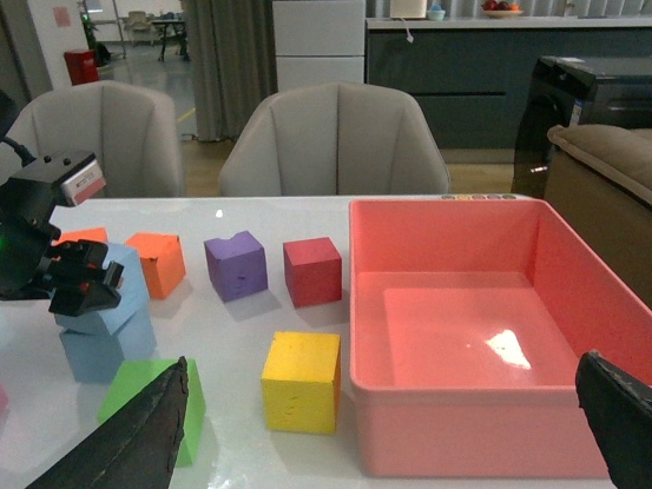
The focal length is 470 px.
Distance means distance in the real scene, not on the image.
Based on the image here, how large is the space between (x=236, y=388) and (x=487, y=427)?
0.786 ft

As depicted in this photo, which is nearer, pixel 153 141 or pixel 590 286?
pixel 590 286

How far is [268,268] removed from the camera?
654mm

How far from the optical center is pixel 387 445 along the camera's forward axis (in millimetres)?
337

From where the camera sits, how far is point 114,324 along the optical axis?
0.420 m

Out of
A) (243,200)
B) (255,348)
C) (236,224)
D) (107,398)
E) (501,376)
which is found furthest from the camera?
(243,200)

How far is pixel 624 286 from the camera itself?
408 mm

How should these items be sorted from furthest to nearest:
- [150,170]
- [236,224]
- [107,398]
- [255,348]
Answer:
1. [150,170]
2. [236,224]
3. [255,348]
4. [107,398]

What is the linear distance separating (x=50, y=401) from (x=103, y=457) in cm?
45.2

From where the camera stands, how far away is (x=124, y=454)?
0.237ft

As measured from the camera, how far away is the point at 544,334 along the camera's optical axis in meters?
0.513

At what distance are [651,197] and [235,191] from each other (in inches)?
38.70

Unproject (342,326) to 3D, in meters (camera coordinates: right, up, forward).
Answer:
(0.019, -0.095, 0.535)

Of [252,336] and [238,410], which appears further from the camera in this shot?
[252,336]

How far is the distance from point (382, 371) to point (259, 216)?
0.427 metres

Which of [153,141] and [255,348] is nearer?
[255,348]

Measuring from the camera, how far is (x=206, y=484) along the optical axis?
1.188ft

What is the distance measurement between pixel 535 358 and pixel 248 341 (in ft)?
1.003

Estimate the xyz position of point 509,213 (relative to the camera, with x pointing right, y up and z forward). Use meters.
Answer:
(0.228, 0.038, 0.585)

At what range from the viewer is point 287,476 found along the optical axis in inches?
14.44

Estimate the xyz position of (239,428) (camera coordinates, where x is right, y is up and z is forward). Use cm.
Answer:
(-7.7, -16.3, 40.9)

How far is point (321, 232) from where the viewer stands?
748 millimetres

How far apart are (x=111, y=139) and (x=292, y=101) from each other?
17.54 inches
